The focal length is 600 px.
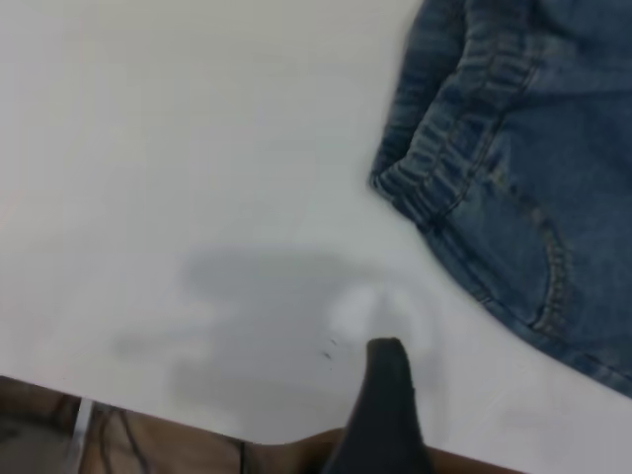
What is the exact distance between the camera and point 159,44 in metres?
0.36

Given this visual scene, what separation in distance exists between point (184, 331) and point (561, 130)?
10.21 inches

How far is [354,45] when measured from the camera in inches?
15.12

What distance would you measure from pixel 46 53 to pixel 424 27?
227mm

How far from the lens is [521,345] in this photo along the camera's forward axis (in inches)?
14.35

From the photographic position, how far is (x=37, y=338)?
322 mm

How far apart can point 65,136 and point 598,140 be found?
0.32 metres

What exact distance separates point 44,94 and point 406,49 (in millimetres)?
218

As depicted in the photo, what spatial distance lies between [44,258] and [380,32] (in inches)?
9.57

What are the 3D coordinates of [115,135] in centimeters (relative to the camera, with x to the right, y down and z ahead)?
(-11.9, -6.3, 35.1)

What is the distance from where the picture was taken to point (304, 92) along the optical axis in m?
0.37

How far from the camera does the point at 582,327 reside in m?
0.37

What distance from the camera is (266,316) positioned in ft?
1.13

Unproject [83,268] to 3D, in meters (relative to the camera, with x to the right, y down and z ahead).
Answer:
(-0.131, 0.013, 0.333)

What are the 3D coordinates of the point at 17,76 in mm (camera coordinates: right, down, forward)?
(-174, -96, 349)

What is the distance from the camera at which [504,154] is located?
37.3 cm

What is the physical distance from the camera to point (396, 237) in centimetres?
36.5

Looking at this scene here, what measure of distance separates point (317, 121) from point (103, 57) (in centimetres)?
13.1
